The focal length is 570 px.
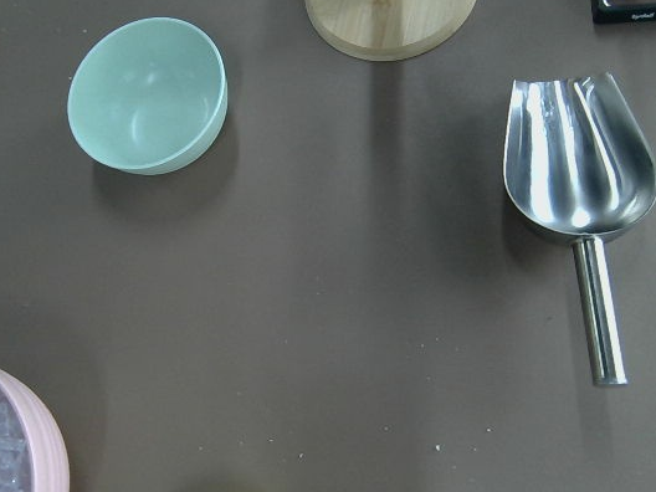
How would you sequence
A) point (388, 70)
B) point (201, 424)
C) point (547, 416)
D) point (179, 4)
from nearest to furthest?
point (547, 416) < point (201, 424) < point (388, 70) < point (179, 4)

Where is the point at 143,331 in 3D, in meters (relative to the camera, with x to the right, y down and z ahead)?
(-0.150, 0.069, 0.461)

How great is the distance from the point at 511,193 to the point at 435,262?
0.08m

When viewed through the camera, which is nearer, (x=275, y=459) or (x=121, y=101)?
(x=275, y=459)

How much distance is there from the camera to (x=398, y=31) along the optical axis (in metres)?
0.48

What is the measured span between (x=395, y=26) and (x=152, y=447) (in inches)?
15.43

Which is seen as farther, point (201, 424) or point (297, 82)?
point (297, 82)

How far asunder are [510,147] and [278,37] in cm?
23.0

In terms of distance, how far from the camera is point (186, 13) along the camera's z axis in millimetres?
537

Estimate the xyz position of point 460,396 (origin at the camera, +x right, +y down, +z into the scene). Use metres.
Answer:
(0.094, 0.107, 0.409)

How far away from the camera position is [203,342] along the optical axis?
0.45m

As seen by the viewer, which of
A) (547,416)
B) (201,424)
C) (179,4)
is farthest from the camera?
(179,4)

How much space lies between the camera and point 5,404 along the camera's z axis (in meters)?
0.40

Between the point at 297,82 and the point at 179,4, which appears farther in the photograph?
the point at 179,4

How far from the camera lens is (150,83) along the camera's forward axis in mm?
503

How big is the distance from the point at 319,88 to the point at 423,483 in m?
0.32

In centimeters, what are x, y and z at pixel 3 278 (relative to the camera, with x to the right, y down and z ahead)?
(-28.6, 2.9, 49.5)

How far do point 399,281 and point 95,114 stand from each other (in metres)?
0.29

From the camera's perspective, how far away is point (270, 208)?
471 millimetres

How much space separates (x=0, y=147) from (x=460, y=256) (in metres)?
0.43

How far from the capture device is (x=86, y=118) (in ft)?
1.54

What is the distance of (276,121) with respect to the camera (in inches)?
19.35

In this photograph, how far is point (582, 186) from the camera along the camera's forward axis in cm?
41.3
